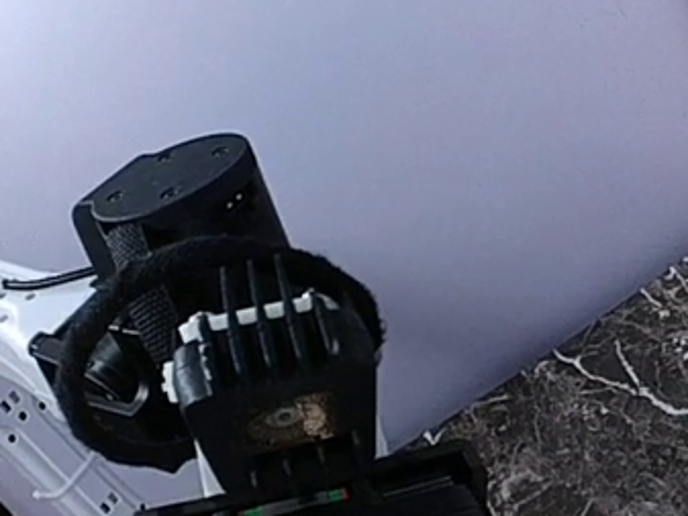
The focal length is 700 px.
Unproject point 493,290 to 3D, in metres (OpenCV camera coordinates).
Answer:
(0.158, 0.035, 0.731)

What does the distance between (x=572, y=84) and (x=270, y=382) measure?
0.652 metres

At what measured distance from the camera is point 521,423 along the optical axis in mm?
647

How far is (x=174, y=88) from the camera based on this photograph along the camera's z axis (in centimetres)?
62.1

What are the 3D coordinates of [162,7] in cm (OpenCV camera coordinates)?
(-16.9, -22.6, 59.8)

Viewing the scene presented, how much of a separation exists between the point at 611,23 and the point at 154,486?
0.627 m

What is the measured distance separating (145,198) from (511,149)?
21.23 inches

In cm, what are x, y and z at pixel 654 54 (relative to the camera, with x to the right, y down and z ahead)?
(33.6, -22.5, 69.1)

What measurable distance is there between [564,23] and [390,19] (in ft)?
0.604

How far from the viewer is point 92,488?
0.477 m

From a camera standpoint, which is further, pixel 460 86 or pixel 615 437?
pixel 460 86

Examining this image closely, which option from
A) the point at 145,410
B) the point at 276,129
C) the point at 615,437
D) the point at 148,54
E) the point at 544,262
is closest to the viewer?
the point at 145,410

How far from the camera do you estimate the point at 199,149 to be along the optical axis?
242mm

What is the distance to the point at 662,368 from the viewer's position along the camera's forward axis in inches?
23.44

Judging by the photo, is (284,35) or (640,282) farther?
(640,282)

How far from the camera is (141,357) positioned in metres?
0.265

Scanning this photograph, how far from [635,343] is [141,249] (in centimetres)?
56.7

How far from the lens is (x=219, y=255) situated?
126 millimetres

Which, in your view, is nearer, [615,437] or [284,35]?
[615,437]

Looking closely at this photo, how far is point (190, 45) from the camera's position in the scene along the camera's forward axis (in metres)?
0.613

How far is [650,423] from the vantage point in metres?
0.548

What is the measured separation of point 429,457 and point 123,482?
1.263 ft

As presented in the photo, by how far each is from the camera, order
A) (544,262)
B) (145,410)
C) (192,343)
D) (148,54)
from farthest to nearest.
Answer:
(544,262) → (148,54) → (145,410) → (192,343)
